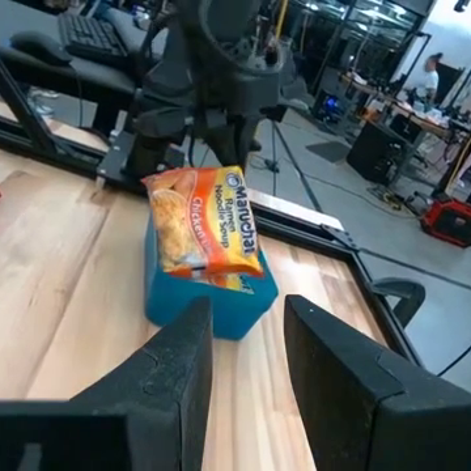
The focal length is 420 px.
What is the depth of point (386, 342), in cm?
54.9
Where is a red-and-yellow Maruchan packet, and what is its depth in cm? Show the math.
Position in the image: (203, 217)
Endpoints: (158, 235), (252, 215)
Size in pixels = √((252 - 158)² + (235 - 215)²) = 96 px
Physical size ≈ 9.5 cm
Distance from the camera = focal length × physical size / size in pixels = 420 × 9.5 / 96 = 41.6 cm
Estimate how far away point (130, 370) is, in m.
0.07
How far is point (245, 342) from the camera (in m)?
0.45
